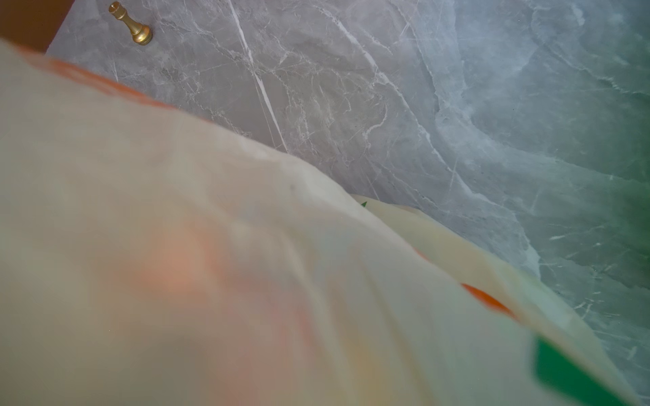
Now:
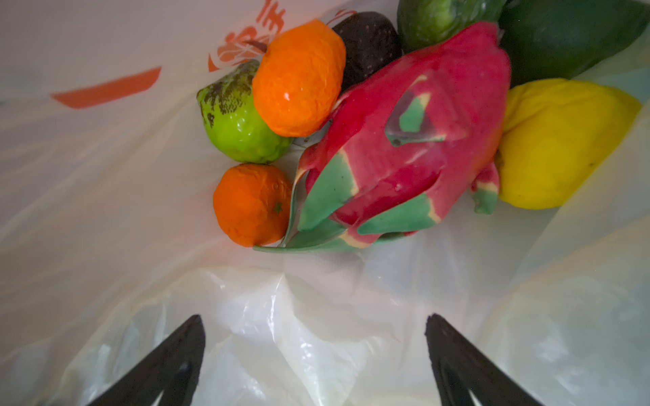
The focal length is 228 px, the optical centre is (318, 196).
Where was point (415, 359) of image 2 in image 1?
out of view
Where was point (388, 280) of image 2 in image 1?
out of view
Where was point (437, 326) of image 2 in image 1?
on the gripper
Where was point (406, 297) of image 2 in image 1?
out of view
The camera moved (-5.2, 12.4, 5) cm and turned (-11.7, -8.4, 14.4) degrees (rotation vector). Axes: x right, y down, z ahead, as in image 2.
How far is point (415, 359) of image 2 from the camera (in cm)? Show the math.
Same point in image 1: out of view, so can't triangulate
Estimated depth ≈ 19.7 cm
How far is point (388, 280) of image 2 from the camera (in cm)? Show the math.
Same point in image 1: out of view, so can't triangulate
Estimated depth ≈ 20.4 cm
